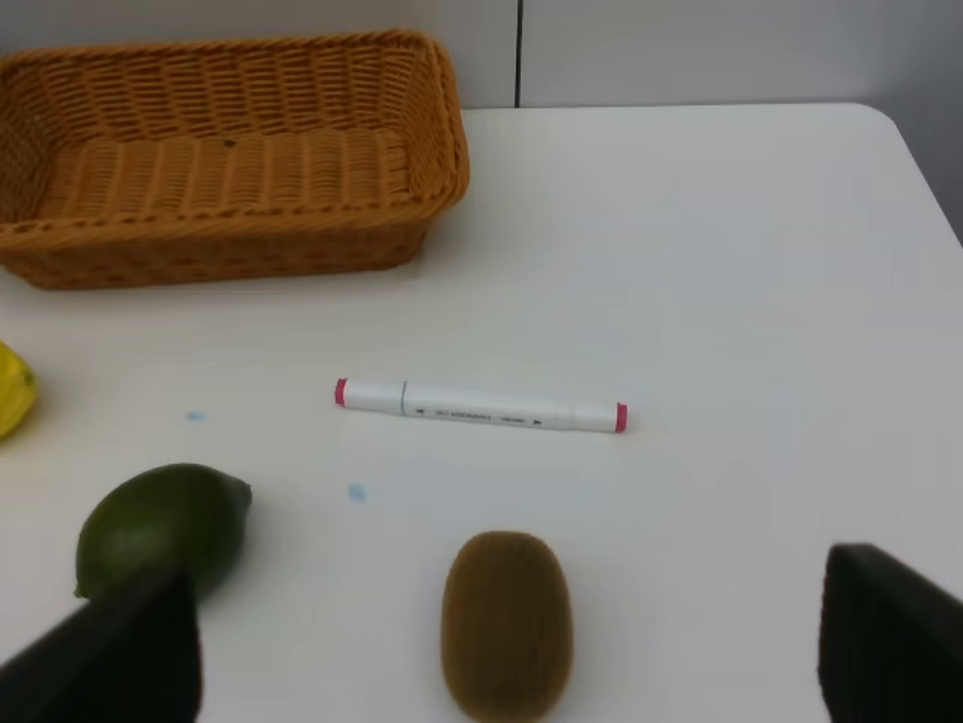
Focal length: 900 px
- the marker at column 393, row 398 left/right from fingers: left: 0.050 m
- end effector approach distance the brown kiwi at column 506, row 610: 0.197 m
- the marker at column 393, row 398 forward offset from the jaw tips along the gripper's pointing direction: 0.336 m
